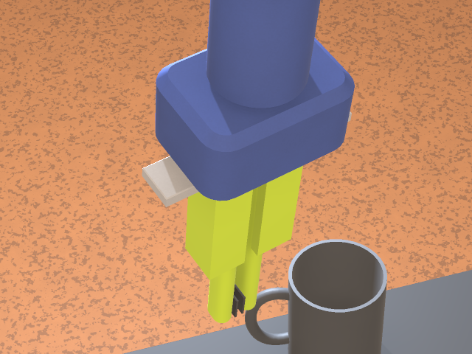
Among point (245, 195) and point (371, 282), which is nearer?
point (245, 195)

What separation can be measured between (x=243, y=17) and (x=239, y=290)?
0.207 meters

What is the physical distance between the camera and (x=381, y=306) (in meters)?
1.022

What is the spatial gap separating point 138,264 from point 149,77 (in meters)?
0.478

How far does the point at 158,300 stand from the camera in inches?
76.83

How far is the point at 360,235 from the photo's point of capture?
204.3cm

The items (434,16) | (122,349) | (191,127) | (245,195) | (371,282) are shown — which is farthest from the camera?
(434,16)

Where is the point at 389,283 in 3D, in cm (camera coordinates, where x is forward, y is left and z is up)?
(196.5, -24.0, -16.7)

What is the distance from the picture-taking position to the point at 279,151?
51.5cm

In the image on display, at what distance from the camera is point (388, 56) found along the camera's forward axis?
7.825 feet

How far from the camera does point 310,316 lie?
1011 mm

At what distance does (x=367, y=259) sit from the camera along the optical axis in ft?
3.444

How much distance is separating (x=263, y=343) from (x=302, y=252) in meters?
0.089

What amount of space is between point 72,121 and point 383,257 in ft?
2.079

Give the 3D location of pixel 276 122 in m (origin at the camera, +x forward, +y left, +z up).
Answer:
(0.503, -0.016, 0.022)

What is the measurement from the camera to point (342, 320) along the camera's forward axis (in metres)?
1.002

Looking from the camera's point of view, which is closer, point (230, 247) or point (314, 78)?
point (314, 78)

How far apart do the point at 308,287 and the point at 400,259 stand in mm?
943

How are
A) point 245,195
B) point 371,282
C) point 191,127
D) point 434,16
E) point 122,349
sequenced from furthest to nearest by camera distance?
1. point 434,16
2. point 122,349
3. point 371,282
4. point 245,195
5. point 191,127

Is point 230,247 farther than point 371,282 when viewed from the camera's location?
No

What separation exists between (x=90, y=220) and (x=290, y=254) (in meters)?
0.339

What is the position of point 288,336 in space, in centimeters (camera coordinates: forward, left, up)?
(106.9, -4.5, -13.6)

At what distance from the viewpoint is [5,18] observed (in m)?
2.506
